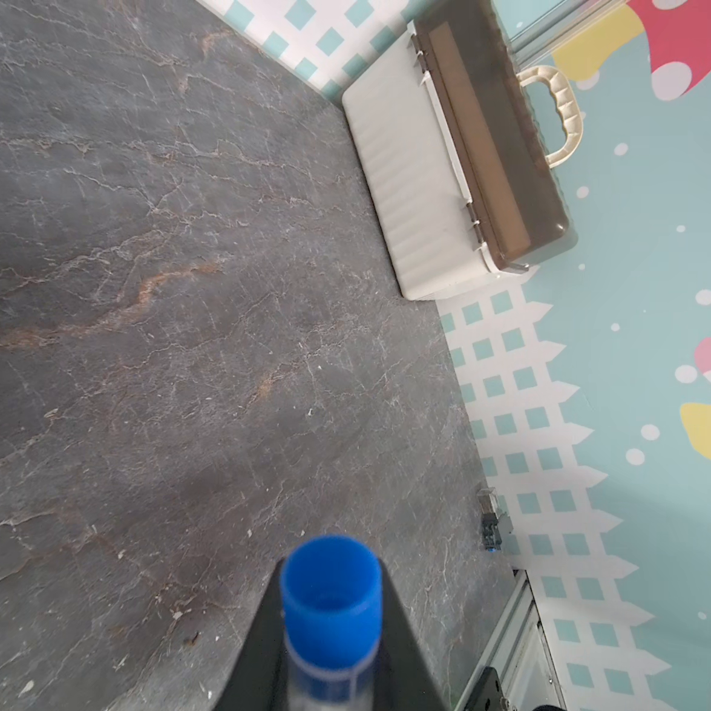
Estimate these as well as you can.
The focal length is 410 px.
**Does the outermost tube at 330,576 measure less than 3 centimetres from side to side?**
Yes.

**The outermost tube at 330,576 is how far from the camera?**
0.069 metres.

